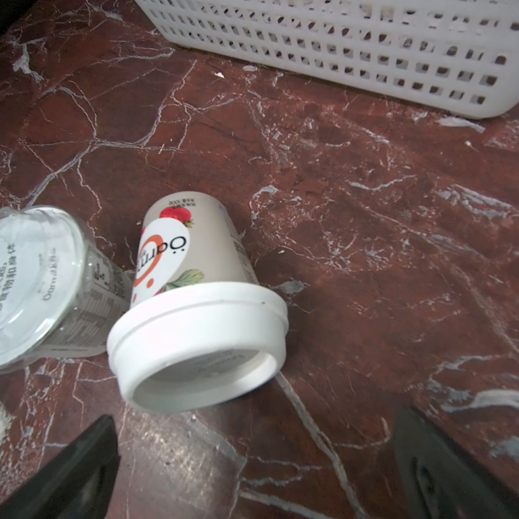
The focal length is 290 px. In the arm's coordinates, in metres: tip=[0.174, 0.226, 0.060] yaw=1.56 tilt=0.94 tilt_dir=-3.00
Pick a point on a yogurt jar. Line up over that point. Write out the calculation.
Yogurt jar: at (30, 296)
Going straight down, the gripper lands at: (278, 418)
Error right in the image ~ -0.099 m
Error up in the image ~ 0.044 m
Image right, in the arm's axes = (cos(yaw), sin(yaw)) = (cos(1.56), sin(1.56)) = (0.011, 1.000)
Image up, in the arm's axes = (-sin(yaw), cos(yaw)) = (-1.000, 0.011)
Move = error right * image right + error up * image up = -0.099 * (0.011, 1.000) + 0.044 * (-1.000, 0.011) = (-0.045, -0.099) m
New position = tip + move = (0.174, 0.226) + (-0.045, -0.099) = (0.129, 0.127) m
Length of the move = sqrt((-0.045)**2 + (-0.099)**2) = 0.109 m
Lined up already (within 0.02 m)? 0.109 >= 0.02, so no
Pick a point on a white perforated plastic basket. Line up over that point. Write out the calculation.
White perforated plastic basket: at (462, 56)
Going straight down, the gripper lands at: (278, 418)
Error right in the image ~ 0.101 m
Error up in the image ~ 0.145 m
Image right, in the arm's axes = (cos(yaw), sin(yaw)) = (cos(1.56), sin(1.56)) = (0.011, 1.000)
Image up, in the arm's axes = (-sin(yaw), cos(yaw)) = (-1.000, 0.011)
Move = error right * image right + error up * image up = 0.101 * (0.011, 1.000) + 0.145 * (-1.000, 0.011) = (-0.144, 0.103) m
New position = tip + move = (0.174, 0.226) + (-0.144, 0.103) = (0.030, 0.329) m
Length of the move = sqrt((-0.144)**2 + 0.103**2) = 0.177 m
Lined up already (within 0.02 m)? 0.177 >= 0.02, so no
